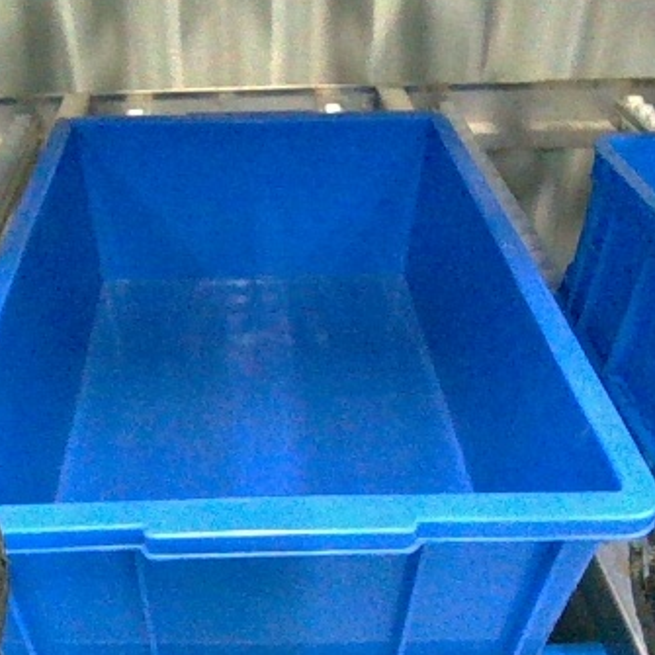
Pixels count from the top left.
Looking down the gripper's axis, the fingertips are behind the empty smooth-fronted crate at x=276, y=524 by 18.9 centimeters.
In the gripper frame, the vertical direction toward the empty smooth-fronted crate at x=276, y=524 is down.
